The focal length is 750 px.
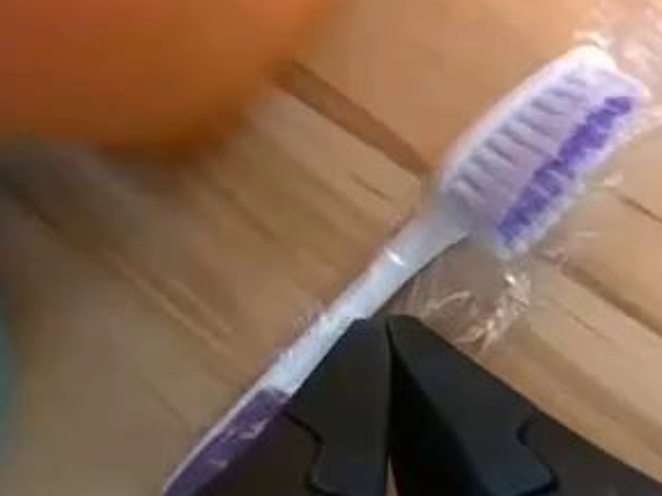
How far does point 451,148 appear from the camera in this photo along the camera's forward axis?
10.3cm

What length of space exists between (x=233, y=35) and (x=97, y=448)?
0.207ft

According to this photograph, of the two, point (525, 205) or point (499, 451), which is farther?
point (525, 205)

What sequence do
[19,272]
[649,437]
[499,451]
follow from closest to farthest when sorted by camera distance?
[499,451] < [649,437] < [19,272]

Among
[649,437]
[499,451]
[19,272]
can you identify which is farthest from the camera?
[19,272]

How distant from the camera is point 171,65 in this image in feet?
0.293

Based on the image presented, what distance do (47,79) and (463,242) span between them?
56 millimetres

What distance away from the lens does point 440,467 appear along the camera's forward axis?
0.075 meters

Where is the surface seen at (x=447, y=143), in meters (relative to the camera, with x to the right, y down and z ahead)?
(0.016, -0.015, 0.103)

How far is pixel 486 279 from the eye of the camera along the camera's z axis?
0.327 feet

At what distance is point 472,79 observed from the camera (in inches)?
4.13

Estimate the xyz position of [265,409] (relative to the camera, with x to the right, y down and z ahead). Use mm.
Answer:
(-9, 22, 104)

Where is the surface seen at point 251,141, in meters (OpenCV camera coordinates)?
(-0.012, -0.016, 0.109)

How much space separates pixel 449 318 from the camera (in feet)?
0.328

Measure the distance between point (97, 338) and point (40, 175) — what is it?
0.092ft

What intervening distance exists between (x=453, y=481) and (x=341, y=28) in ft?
0.219

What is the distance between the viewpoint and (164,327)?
4.27 inches

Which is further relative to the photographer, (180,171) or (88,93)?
(180,171)

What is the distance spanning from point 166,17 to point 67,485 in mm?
71

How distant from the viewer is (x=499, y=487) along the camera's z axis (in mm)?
61

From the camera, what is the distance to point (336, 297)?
0.103 metres

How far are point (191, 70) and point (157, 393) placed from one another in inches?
1.84
